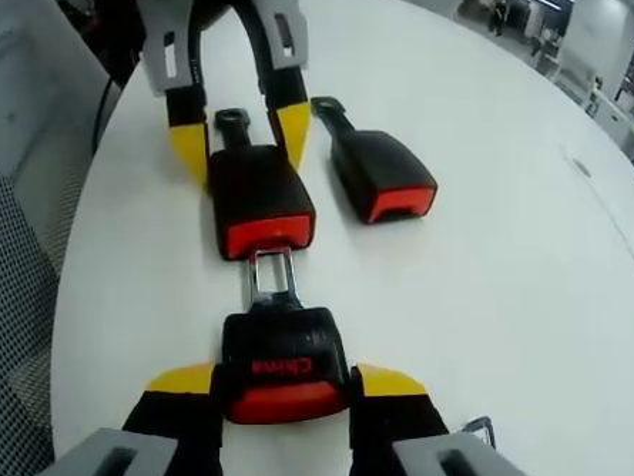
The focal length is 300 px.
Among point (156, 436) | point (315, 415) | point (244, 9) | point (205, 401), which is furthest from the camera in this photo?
point (244, 9)

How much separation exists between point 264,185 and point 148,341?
0.102 m

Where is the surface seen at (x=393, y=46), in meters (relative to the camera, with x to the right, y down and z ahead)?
(0.143, -0.324, 0.433)

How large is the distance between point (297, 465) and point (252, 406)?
3.9 cm

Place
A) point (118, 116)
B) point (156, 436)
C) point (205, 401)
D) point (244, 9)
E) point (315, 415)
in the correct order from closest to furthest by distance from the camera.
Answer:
point (156, 436), point (205, 401), point (315, 415), point (244, 9), point (118, 116)

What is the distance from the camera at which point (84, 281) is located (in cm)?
13.6

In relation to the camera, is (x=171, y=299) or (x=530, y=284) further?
(x=530, y=284)

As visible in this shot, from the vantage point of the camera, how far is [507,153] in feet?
0.979

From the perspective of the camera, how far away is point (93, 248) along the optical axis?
0.150 meters

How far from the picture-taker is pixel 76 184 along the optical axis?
0.629 feet

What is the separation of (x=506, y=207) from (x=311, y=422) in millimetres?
244

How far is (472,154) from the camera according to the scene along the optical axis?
277 millimetres

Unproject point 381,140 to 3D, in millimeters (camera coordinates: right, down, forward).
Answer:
(47, -69, 204)

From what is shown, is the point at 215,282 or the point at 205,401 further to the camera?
the point at 215,282

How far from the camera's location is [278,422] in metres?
0.105

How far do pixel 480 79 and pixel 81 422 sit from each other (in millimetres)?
642

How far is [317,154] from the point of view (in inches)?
9.09

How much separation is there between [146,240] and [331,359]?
5.03 inches

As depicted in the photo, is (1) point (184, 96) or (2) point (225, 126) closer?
(1) point (184, 96)

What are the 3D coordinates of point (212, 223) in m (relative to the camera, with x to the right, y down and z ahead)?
(-0.064, -0.009, 0.179)

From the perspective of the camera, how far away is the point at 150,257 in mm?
155

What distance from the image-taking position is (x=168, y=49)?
126 millimetres

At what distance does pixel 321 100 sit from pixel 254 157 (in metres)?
0.123
